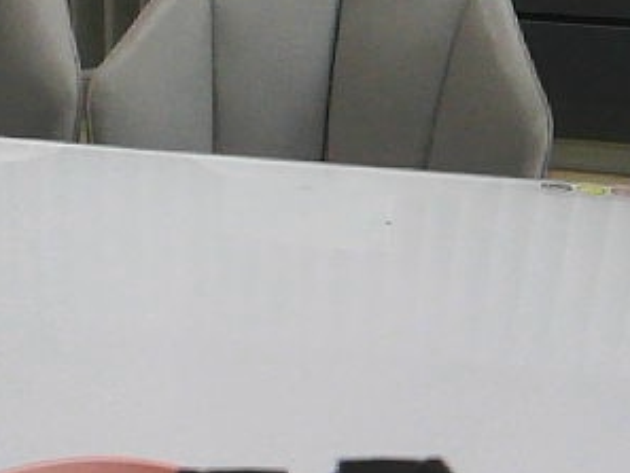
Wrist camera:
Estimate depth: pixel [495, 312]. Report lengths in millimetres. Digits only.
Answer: 634
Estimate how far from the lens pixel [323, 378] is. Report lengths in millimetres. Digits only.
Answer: 544
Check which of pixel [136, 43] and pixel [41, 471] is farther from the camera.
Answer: pixel [136, 43]
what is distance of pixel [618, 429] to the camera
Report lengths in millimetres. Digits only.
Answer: 518
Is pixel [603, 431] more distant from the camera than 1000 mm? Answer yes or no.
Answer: no
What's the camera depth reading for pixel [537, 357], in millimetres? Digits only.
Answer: 585
